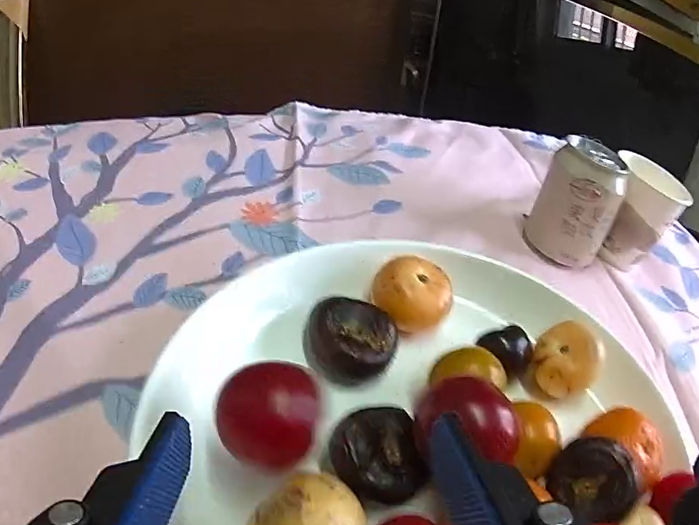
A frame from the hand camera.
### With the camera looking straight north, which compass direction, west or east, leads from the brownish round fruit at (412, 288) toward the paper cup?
east

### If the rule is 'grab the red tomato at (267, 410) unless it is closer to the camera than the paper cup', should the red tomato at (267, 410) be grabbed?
no

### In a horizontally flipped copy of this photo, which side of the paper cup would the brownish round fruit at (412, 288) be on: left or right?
right

